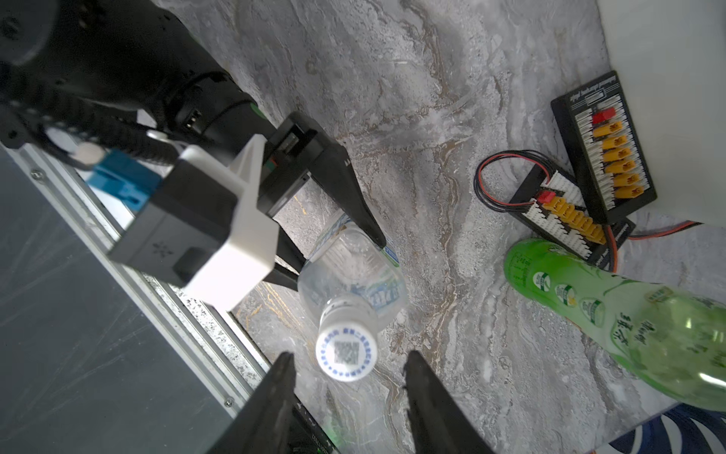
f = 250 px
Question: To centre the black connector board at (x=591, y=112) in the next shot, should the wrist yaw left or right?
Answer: right

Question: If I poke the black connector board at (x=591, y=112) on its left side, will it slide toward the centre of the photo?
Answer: no

